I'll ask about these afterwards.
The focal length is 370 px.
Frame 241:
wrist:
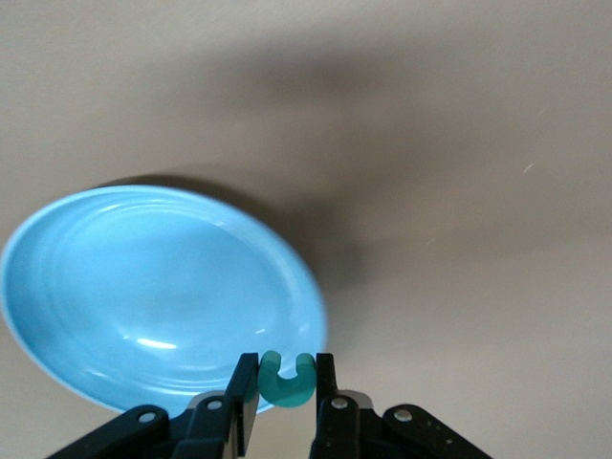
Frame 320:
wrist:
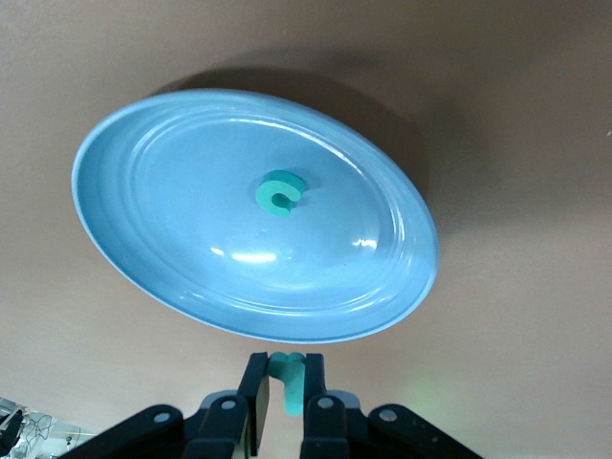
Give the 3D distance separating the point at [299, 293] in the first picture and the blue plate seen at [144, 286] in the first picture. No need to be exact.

10 cm

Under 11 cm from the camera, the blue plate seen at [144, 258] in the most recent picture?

no

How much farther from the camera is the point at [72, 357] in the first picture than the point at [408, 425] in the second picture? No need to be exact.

15 cm

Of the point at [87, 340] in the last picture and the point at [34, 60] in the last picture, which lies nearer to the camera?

the point at [34, 60] in the last picture

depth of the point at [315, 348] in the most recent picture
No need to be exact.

34 cm

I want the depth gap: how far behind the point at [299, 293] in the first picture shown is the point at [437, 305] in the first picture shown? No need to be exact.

3 cm

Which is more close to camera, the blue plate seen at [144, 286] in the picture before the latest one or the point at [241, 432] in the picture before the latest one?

the point at [241, 432] in the picture before the latest one

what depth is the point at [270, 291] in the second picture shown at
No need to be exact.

26 cm

